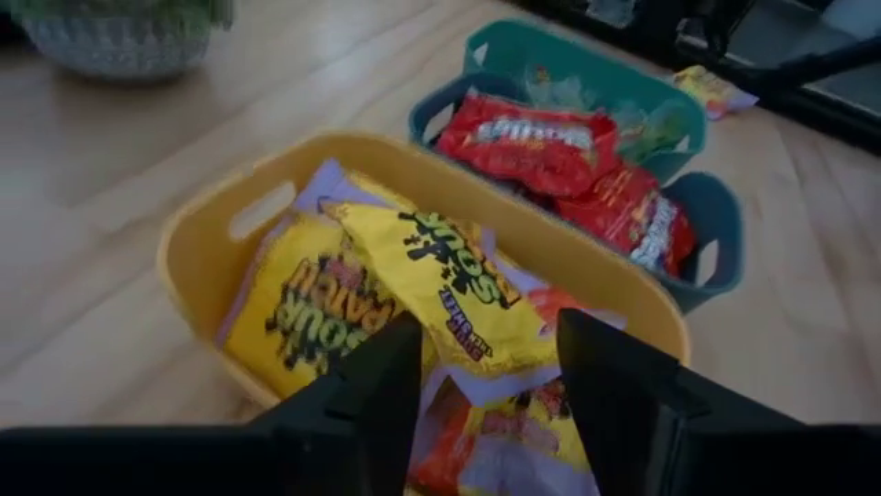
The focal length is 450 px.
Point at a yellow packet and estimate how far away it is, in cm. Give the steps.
Position in the image: (430, 262)
Opposite edges: (390, 209), (527, 389)
Span in pixels = sqrt((527 - 390)**2 + (389 - 209)**2) = 226 px
Physical span ~ 6.4 cm
Distance from the camera = focal length * physical span / span in pixels = 450 * 6.4 / 226 = 12.7 cm
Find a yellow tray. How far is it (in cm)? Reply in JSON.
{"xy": [203, 261], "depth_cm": 13.5}
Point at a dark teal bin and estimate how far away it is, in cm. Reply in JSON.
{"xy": [705, 197], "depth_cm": 22.8}
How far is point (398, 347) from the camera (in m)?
0.082
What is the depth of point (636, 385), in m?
0.068
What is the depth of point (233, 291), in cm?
14.8
